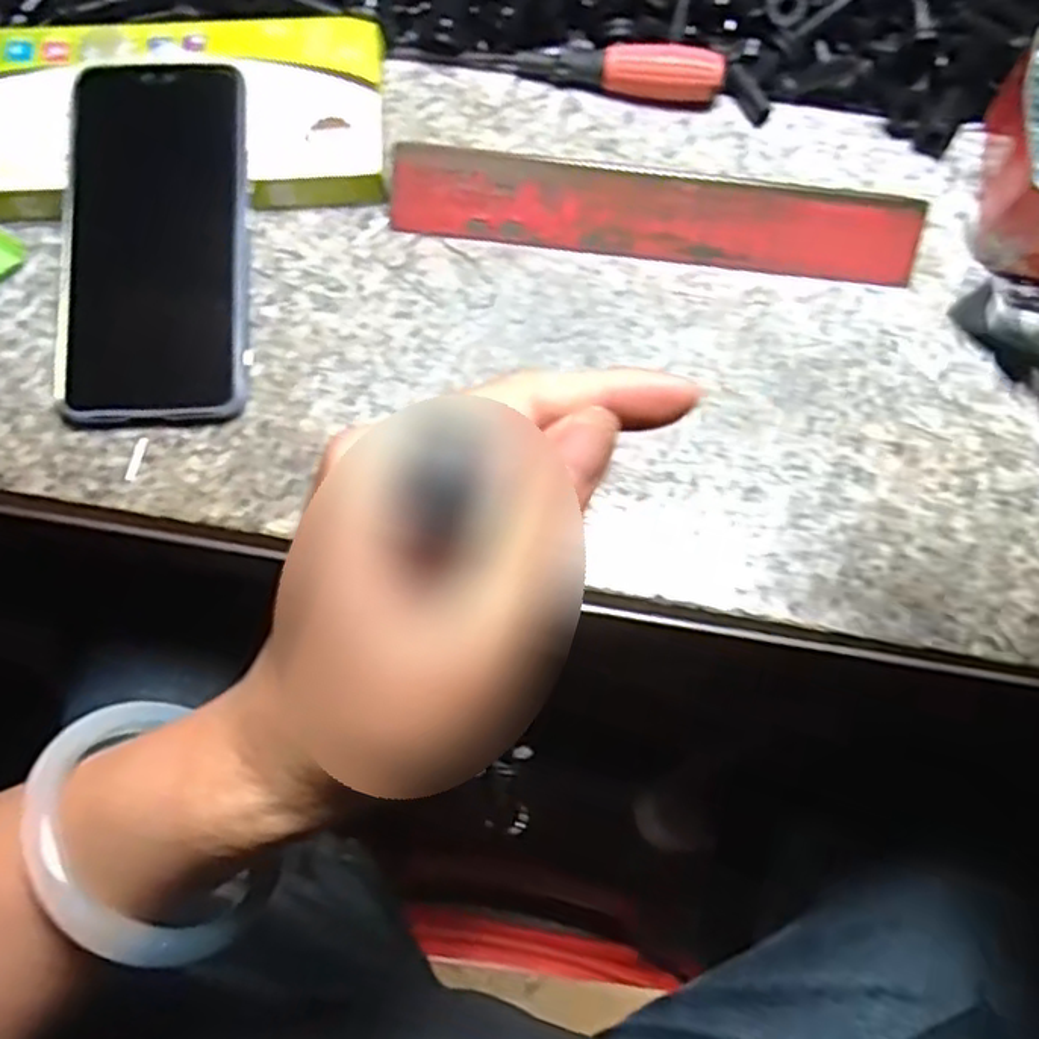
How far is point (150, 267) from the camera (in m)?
0.353
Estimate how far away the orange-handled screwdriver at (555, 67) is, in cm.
41.4
